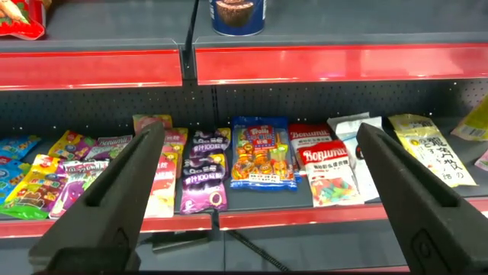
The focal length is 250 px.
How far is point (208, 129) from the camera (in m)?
0.723
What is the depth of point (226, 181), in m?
0.618
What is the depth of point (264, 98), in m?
0.709
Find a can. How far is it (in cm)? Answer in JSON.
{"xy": [238, 15], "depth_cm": 26.9}
